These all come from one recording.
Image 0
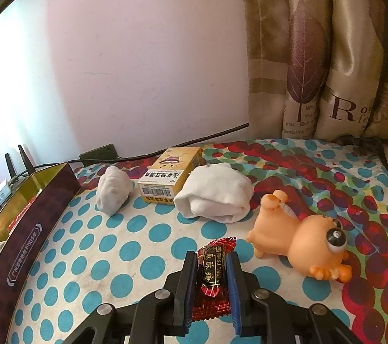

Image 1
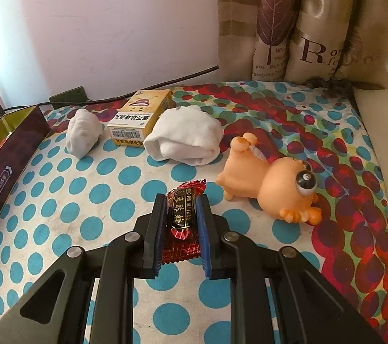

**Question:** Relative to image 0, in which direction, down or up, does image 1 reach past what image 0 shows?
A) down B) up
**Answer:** A)

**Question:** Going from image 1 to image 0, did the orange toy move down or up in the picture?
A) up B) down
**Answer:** B)

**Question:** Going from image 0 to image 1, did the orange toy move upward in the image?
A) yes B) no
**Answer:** A)

